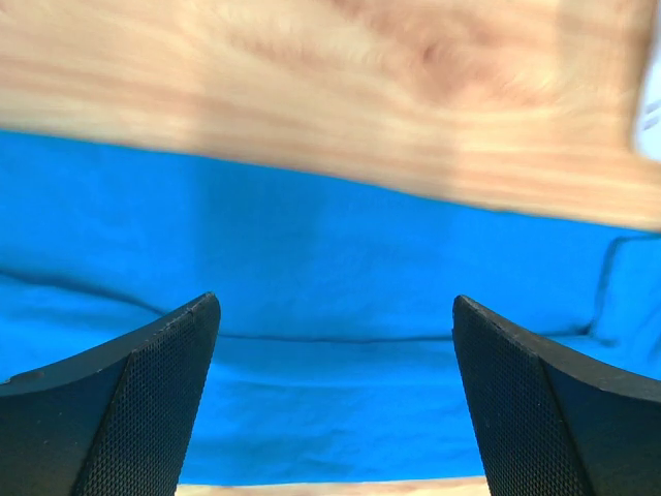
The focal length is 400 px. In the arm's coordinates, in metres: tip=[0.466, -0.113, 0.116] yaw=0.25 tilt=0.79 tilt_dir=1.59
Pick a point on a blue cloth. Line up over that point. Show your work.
Blue cloth: pixel (336, 276)
Going straight down, the gripper lands at: (300, 270)
Error right in the image ≈ 0.022 m
Error up in the image ≈ -0.004 m
Image right, in the arm's axes = (cos(yaw), sin(yaw)) = (cos(0.25), sin(0.25)) = (0.969, 0.247)
Image up, in the arm's axes = (-sin(yaw), cos(yaw)) = (-0.247, 0.969)
Move = error right * image right + error up * image up = 0.022 * (0.969, 0.247) + (-0.004) * (-0.247, 0.969) = (0.022, 0.002) m
Goal = tip + move = (0.466, -0.113) + (0.022, 0.002) = (0.488, -0.111) m
Distance to move = sqrt(0.022^2 + 0.002^2) = 0.022 m
Lined up before the move (within 0.02 m)? 0.022 >= 0.02, so no
